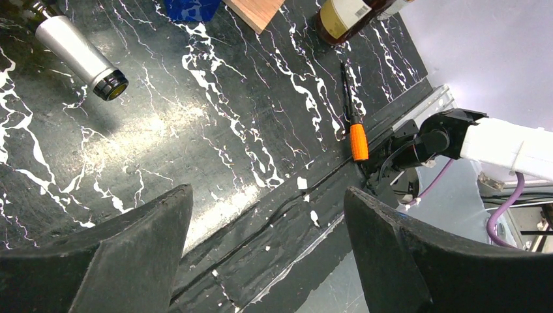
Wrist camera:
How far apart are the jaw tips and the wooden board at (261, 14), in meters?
0.364 m
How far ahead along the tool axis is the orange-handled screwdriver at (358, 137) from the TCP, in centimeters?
25.3 cm
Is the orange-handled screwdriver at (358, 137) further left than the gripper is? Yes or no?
no
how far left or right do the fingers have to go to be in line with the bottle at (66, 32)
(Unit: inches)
left 6.4 in
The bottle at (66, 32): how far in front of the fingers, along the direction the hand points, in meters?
0.139 m
